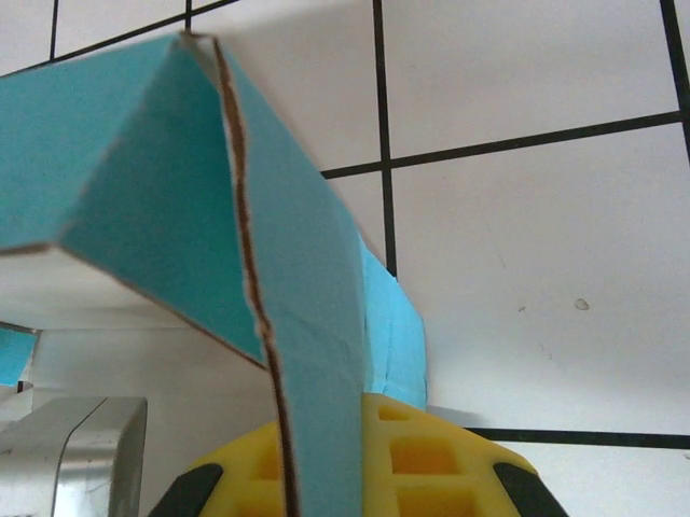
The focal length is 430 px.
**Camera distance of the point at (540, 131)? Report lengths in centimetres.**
15.0 centimetres

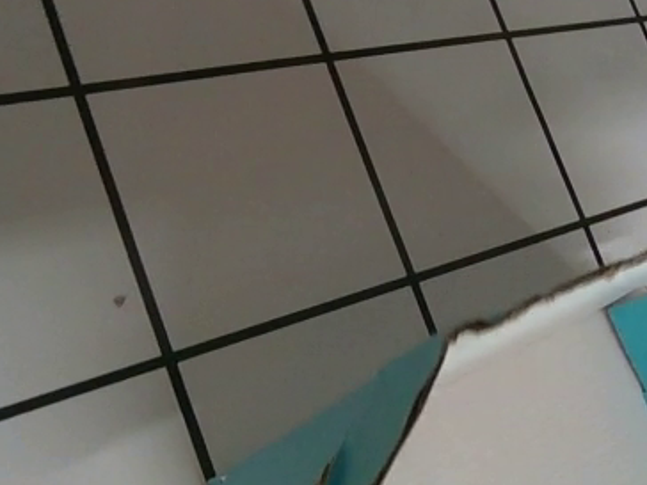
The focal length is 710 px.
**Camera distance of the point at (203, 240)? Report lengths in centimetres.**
25.8 centimetres

